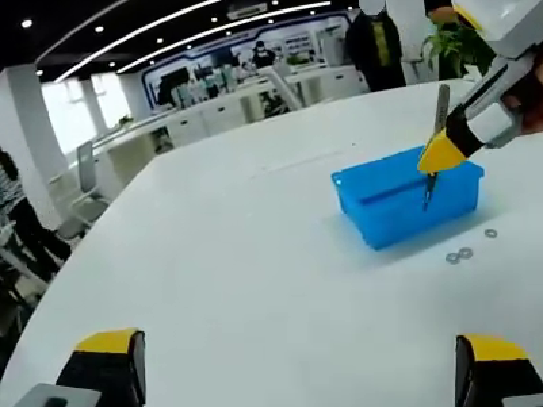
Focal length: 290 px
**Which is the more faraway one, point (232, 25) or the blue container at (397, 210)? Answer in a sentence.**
Of the pair point (232, 25) and the blue container at (397, 210), the one farther out is point (232, 25).

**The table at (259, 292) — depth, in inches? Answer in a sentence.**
The distance between the lens and the table at (259, 292) is 11.8 inches.

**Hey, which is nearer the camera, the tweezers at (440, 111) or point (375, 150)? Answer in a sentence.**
The nearer to the camera, of the tweezers at (440, 111) and point (375, 150), is the tweezers at (440, 111).

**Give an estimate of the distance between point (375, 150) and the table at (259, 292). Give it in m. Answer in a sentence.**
The table at (259, 292) lies at a distance from point (375, 150) of about 0.383 meters.

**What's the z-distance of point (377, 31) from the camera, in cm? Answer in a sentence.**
The camera is separated from point (377, 31) by 201.3 centimeters.

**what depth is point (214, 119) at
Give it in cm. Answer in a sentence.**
The depth of point (214, 119) is 262.3 centimeters.

